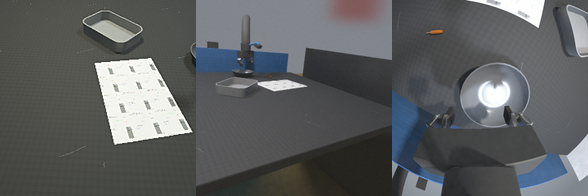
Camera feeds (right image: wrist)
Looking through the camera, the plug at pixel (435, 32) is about 143 mm away.
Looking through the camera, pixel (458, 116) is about 251 mm away.
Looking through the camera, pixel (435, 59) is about 179 mm away.
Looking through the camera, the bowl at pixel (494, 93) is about 228 mm away.
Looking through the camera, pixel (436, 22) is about 139 mm away.
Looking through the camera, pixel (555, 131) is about 344 mm away.
